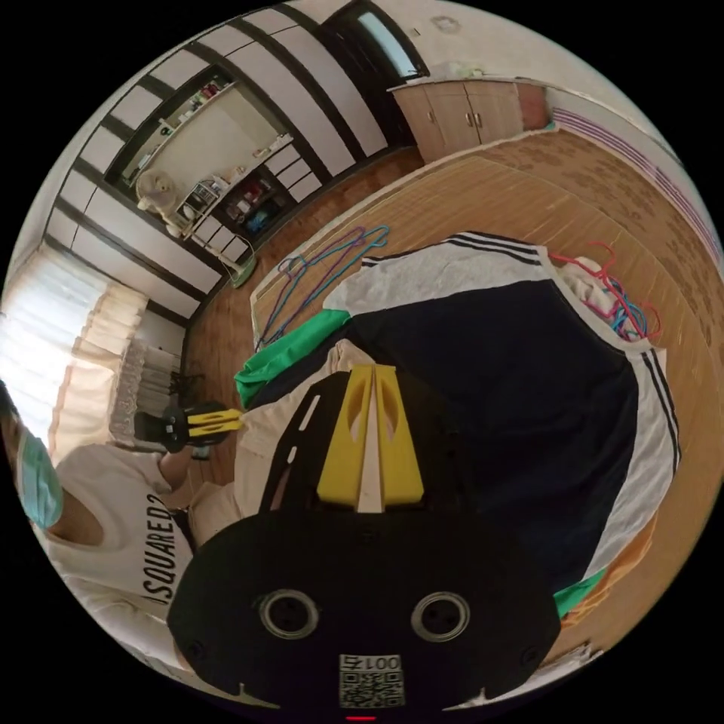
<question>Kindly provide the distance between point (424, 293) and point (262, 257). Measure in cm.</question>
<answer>239.8 centimetres</answer>
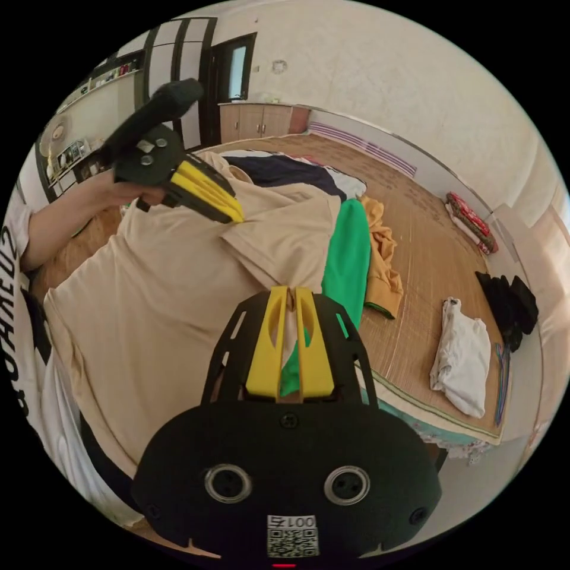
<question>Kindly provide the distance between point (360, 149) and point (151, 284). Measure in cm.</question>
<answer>201.1 centimetres</answer>
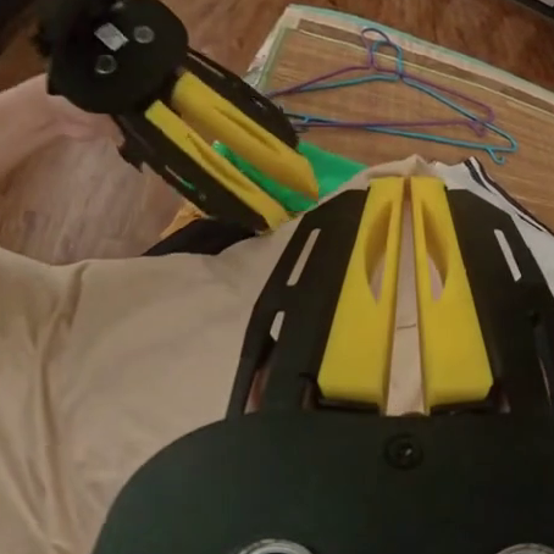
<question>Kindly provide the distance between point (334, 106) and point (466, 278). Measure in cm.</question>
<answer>48.7 centimetres</answer>
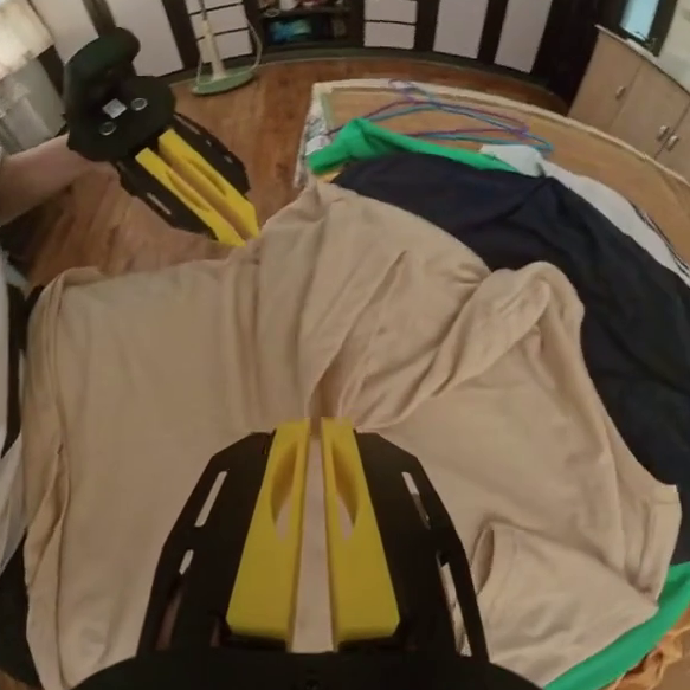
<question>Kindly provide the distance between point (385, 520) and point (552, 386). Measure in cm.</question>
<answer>27.9 centimetres</answer>
